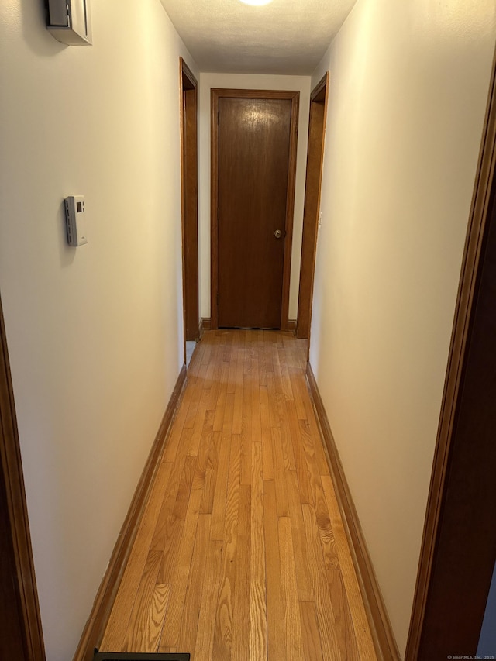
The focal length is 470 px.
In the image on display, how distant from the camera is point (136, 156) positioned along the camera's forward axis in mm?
1983

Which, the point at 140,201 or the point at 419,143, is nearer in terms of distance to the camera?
the point at 419,143

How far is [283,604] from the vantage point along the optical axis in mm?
1688

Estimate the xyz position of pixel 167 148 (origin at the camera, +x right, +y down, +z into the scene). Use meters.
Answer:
(-0.45, -1.02, 2.65)

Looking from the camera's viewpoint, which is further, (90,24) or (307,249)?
(307,249)

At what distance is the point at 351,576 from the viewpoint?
1.82 metres

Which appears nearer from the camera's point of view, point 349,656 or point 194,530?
point 349,656

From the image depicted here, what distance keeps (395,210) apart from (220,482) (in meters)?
1.54

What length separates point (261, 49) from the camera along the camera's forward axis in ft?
10.4

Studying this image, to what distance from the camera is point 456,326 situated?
1051mm

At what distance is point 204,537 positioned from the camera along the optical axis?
6.57 ft

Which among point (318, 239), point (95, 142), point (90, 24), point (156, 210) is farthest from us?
point (318, 239)

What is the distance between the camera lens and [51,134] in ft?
3.69

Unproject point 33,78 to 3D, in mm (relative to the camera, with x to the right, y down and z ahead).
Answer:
(-464, -546, 1026)

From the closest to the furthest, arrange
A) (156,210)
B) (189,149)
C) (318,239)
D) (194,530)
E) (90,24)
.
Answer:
(90,24)
(194,530)
(156,210)
(318,239)
(189,149)

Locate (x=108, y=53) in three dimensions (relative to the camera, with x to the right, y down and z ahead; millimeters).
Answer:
(-460, -910, 1559)

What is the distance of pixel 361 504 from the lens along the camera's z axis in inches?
74.9

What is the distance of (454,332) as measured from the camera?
106 centimetres

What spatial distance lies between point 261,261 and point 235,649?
3445 millimetres

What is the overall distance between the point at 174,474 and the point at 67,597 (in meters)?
1.14

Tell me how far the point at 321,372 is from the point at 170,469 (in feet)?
3.83

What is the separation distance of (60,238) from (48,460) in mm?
551

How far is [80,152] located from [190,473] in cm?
168
